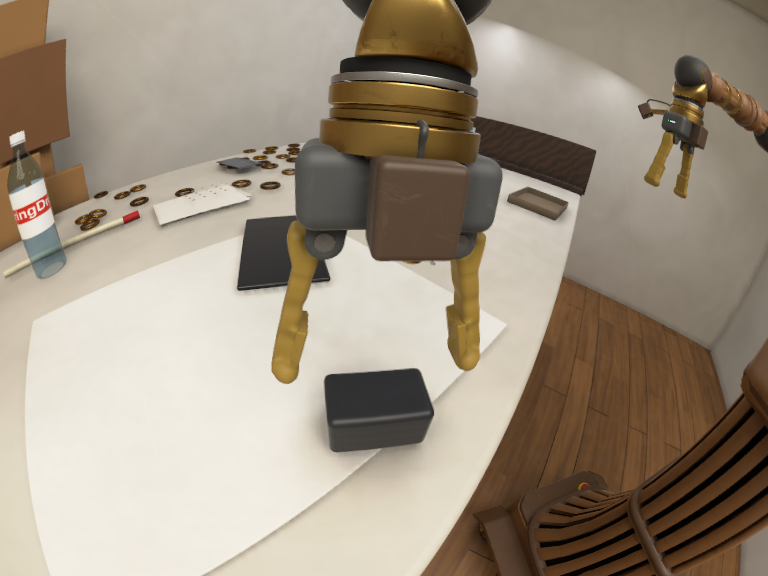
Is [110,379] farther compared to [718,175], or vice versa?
[718,175]

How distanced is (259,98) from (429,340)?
1.721 meters

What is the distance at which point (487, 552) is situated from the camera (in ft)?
2.199

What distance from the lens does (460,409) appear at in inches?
11.12

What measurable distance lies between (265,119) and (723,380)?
3.352 m

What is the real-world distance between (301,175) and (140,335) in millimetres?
338

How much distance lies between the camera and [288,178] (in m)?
0.858

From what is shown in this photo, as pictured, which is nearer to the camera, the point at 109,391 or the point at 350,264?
the point at 109,391

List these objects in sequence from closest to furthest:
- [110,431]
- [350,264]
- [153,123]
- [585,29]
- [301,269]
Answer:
1. [301,269]
2. [110,431]
3. [350,264]
4. [153,123]
5. [585,29]

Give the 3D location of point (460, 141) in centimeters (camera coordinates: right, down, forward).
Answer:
(2.8, -5.3, 10.4)

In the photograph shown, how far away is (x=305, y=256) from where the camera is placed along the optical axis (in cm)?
14.2

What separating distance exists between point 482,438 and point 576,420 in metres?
1.170

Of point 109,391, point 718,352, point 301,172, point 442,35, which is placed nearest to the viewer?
point 442,35

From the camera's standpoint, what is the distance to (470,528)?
2.430 feet

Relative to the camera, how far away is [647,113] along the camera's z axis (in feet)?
1.173

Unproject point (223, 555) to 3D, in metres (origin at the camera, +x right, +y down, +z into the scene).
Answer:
(-0.111, 0.185, 0.144)

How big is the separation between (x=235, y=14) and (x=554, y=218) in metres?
1.718

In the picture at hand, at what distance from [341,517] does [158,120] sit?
1621 mm

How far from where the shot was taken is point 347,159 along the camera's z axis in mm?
109

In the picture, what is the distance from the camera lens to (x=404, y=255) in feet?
0.361

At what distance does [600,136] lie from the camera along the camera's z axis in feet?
5.043

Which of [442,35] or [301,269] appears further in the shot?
[301,269]

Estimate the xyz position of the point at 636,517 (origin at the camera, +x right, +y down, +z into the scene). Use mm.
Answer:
(429, 390, 313)
